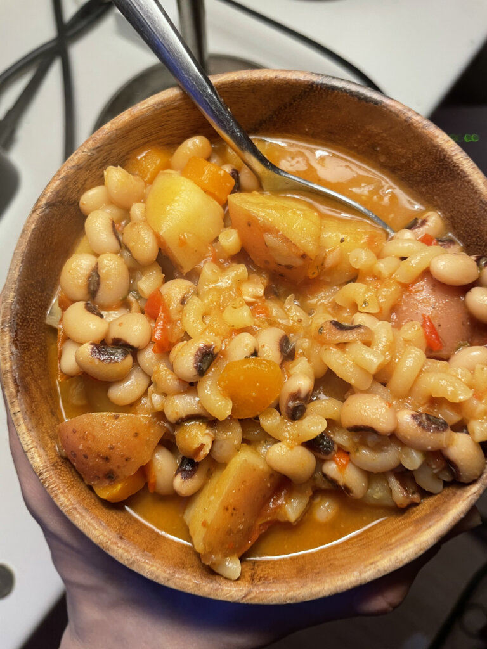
The estimated depth of the black-eyed pea @ (104,361) from the camera is 18.2 cm.
Of the two, the potato chunk @ (230,509) and the spot at pixel (350,63), the one nearest the camera is the potato chunk @ (230,509).
A straight line from the spot at pixel (350,63) to the black-eyed pea @ (104,361) would be 15.3 cm long.
Depth-wise, of the spot at pixel (444,82) and the red potato with skin @ (109,444), the nearer is the red potato with skin @ (109,444).
